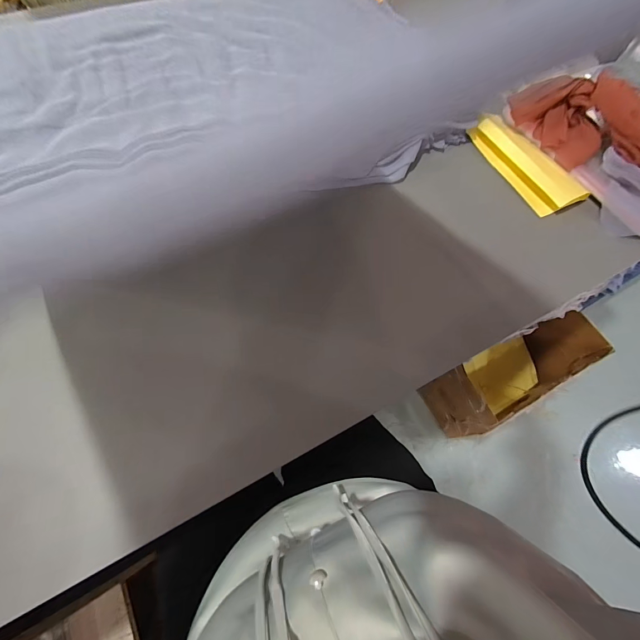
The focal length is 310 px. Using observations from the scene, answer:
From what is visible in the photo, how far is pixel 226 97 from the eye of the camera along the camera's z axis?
2.833ft

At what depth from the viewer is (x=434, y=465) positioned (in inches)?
40.68

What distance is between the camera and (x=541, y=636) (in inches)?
6.24

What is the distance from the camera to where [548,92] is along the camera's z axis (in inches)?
21.83

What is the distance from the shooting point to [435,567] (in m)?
0.194

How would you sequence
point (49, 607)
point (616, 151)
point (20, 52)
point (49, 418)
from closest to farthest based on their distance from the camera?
point (49, 418), point (49, 607), point (616, 151), point (20, 52)

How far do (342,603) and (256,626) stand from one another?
2.17 inches

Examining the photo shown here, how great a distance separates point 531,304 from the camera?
1.536 ft

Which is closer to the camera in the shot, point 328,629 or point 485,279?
point 328,629

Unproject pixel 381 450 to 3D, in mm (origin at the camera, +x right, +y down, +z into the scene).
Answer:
(108, 231, 557)

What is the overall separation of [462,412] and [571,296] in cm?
51.5

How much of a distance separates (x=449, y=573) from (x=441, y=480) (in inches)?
37.89

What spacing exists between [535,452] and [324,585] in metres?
1.150

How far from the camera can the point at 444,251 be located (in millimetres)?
521

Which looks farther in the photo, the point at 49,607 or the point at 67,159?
the point at 67,159

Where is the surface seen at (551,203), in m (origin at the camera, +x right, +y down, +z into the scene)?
(0.394, -0.198, 0.535)

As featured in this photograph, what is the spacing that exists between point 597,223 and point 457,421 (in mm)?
636

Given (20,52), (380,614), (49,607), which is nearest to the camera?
(380,614)

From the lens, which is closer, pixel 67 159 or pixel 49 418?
pixel 49 418

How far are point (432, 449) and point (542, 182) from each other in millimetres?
837

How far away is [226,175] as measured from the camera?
2.538 ft

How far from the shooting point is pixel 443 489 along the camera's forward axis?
1.012 meters

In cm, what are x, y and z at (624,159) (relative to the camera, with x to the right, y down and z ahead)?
(52.5, -27.6, 54.3)
